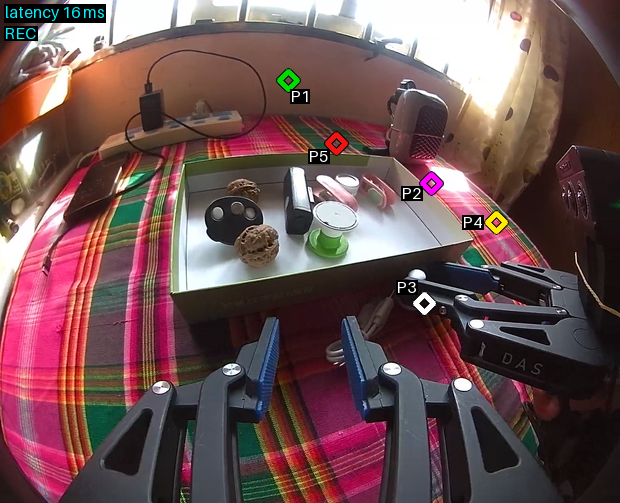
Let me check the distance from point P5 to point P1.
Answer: about 8.1 in
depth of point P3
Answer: about 5.1 in
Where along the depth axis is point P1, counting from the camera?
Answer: about 15.5 in
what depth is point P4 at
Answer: about 12.0 in
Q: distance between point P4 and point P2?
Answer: about 5.2 in
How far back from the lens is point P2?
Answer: about 13.0 in
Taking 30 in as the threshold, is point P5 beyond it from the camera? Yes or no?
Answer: no
